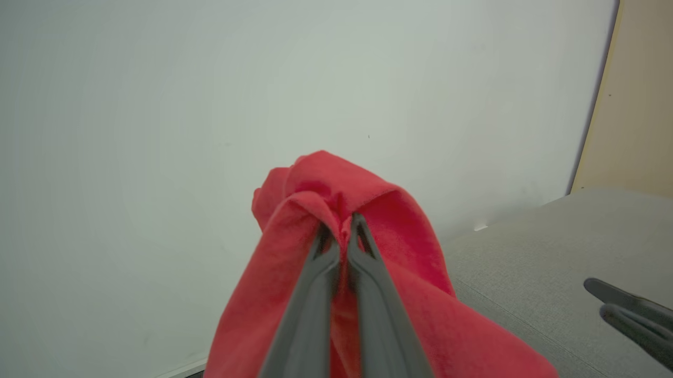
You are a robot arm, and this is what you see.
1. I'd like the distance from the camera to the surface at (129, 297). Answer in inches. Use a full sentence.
The distance between the lens and the surface at (129, 297) is 21.0 in.
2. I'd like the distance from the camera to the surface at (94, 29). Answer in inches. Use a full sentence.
The distance between the lens and the surface at (94, 29) is 15.2 in.
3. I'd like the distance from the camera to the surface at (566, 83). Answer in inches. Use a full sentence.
The distance between the lens and the surface at (566, 83) is 41.0 in.
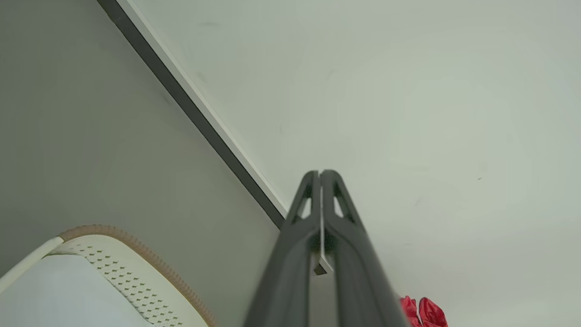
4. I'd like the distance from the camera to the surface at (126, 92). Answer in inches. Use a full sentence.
The distance between the lens and the surface at (126, 92) is 24.6 in.
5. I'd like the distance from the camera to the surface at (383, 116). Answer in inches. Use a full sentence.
The distance between the lens and the surface at (383, 116) is 25.6 in.
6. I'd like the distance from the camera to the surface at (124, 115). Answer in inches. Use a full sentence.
The distance between the lens and the surface at (124, 115) is 23.8 in.
